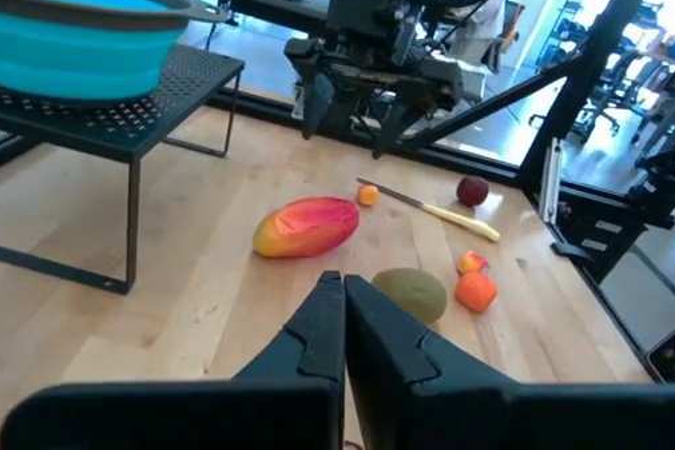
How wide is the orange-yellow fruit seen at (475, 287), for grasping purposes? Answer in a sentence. Side to side, the width of the orange-yellow fruit seen at (475, 287) is about 39 millimeters.
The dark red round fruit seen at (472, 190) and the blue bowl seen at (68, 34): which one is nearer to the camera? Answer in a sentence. The nearer to the camera, of the dark red round fruit seen at (472, 190) and the blue bowl seen at (68, 34), is the blue bowl.
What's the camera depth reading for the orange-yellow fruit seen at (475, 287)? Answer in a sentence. The distance between the lens and the orange-yellow fruit seen at (475, 287) is 448 millimeters.
